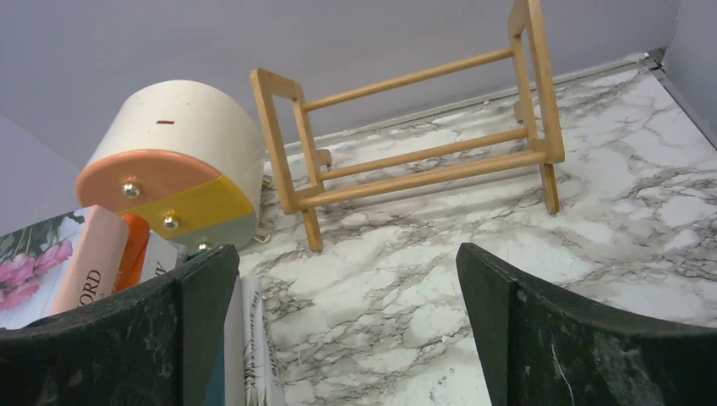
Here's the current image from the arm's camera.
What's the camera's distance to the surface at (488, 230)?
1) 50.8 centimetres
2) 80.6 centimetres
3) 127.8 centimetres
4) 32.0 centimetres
1)
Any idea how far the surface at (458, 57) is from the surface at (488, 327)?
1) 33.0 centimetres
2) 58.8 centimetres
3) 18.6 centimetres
2)
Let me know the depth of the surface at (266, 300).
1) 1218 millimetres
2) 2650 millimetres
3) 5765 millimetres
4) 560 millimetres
4)
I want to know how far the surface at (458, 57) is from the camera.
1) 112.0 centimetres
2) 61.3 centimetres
2)
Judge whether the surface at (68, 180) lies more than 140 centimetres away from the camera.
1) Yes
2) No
2)
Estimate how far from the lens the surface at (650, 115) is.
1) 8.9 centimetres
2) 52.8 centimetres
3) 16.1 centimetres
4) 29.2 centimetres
2)
